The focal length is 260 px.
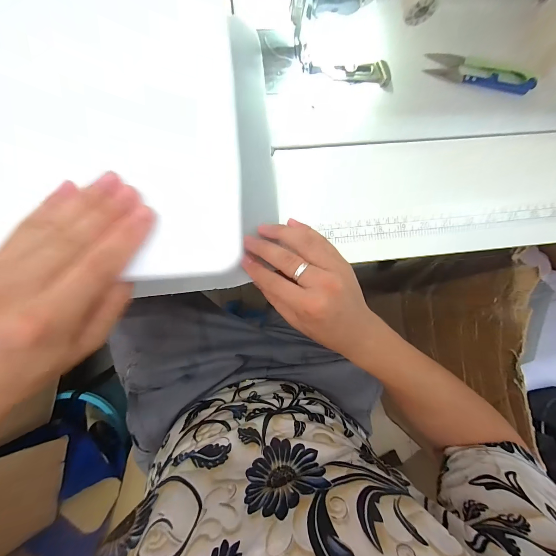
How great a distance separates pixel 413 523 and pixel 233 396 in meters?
0.220

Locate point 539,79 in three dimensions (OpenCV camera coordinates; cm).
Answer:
(27.0, -20.6, 27.1)

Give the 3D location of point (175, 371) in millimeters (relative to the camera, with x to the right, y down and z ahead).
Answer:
(-149, 135, 381)

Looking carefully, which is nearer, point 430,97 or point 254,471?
point 254,471

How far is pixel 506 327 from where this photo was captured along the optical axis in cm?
43.0

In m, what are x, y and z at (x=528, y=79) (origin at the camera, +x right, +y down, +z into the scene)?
(0.261, -0.207, 0.273)

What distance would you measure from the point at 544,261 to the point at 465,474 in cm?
74.1

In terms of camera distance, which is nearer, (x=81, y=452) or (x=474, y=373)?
(x=474, y=373)

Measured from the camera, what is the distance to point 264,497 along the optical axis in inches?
8.34

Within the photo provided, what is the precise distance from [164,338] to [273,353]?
163 millimetres

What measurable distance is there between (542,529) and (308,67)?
0.426m

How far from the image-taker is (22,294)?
0.130 meters

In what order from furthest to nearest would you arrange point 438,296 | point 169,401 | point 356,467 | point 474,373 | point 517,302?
point 438,296
point 474,373
point 517,302
point 169,401
point 356,467

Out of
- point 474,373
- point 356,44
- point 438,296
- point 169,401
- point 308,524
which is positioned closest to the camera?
point 308,524

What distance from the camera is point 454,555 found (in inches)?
6.70

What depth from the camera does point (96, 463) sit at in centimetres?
60.1

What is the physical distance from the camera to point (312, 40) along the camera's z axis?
0.253 metres

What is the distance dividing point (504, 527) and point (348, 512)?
0.370ft

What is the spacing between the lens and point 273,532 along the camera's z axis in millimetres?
181

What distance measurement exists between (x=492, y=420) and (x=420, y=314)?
36.8 cm

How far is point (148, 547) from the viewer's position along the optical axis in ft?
0.596

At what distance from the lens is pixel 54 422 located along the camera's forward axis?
0.660m

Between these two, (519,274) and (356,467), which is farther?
(519,274)
